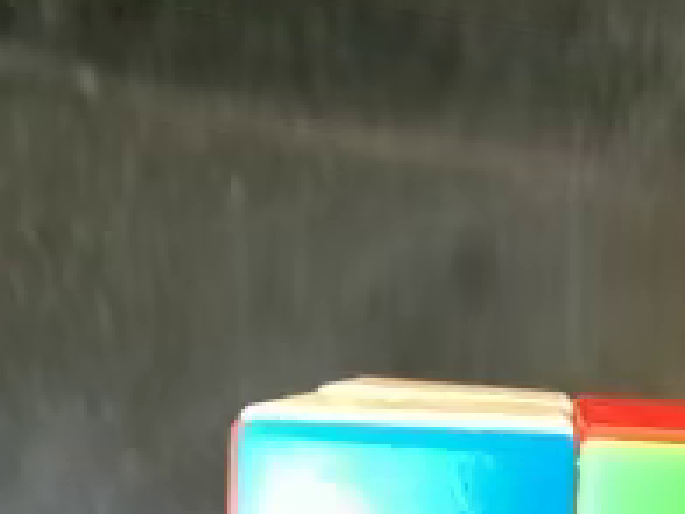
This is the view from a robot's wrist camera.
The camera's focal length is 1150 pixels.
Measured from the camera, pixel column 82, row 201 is 0.27 meters away.
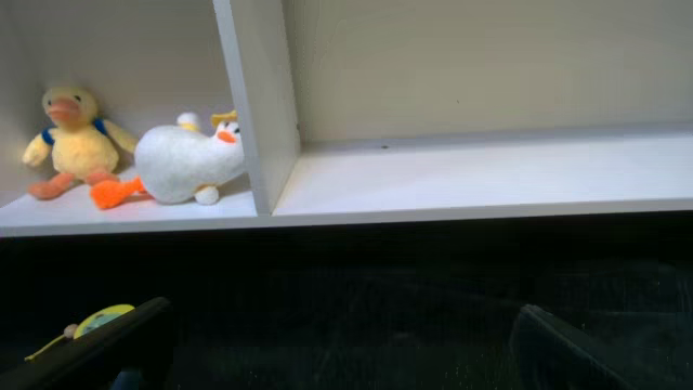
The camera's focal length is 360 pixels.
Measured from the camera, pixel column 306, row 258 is 0.41 meters away.
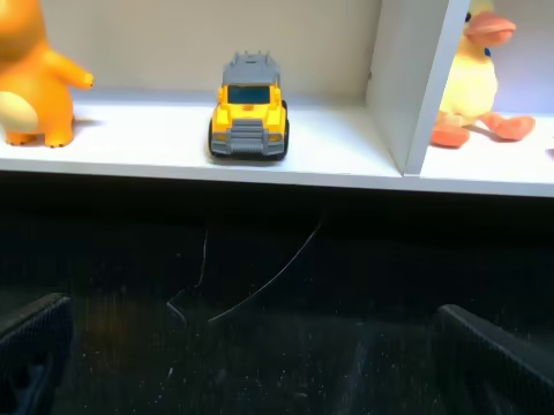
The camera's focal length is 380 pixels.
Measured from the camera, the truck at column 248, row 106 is 0.28 meters away.
